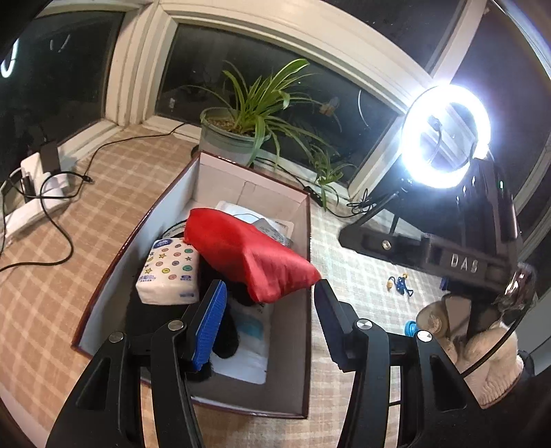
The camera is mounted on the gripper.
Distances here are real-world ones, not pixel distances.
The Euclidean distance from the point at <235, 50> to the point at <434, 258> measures 54.8 cm.
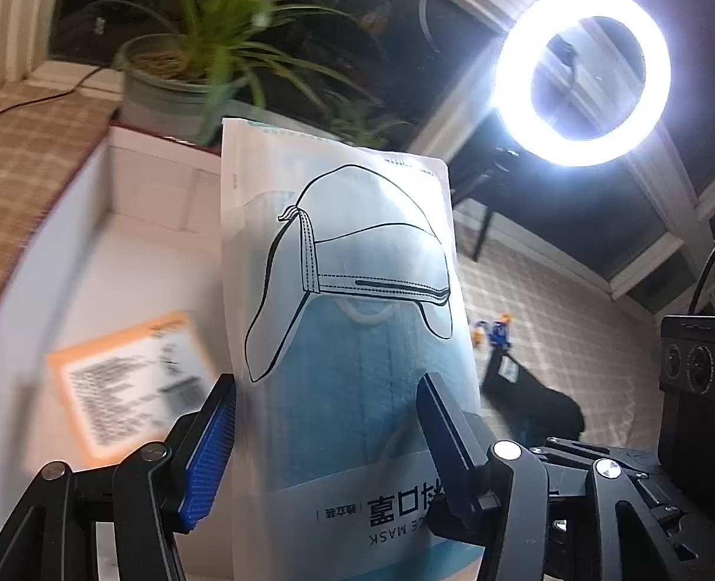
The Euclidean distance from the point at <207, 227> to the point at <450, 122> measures 39.1 cm.
